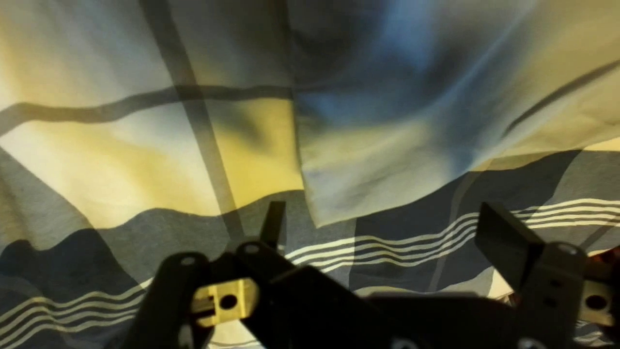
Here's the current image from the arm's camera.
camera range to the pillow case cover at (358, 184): 18 centimetres.
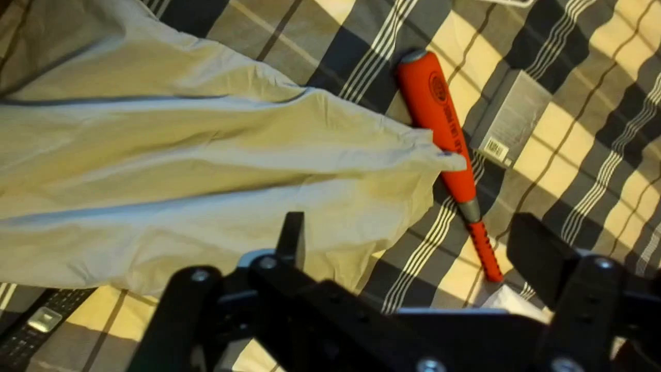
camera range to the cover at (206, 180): 58 centimetres.
